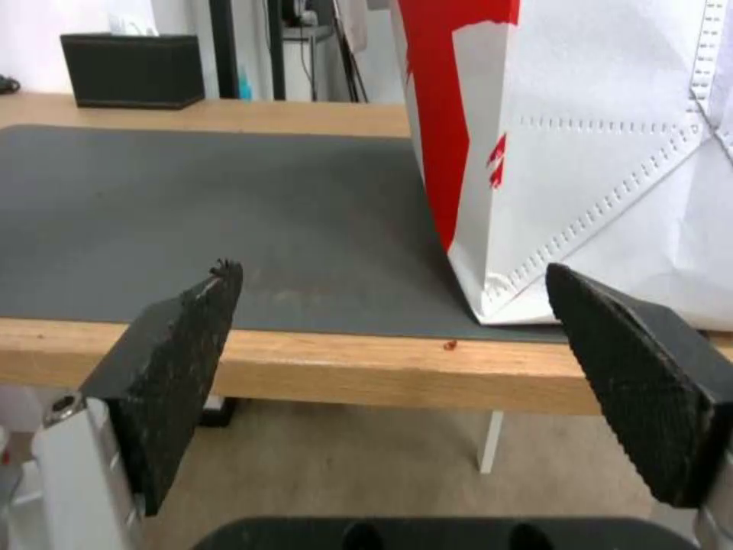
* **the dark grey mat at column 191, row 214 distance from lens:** 374 millimeters
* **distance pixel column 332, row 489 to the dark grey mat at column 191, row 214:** 821 millimeters
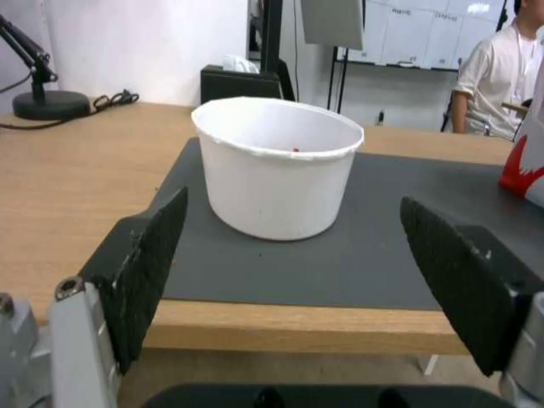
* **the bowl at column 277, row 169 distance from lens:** 298 millimeters
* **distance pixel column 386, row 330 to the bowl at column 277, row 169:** 167 millimeters
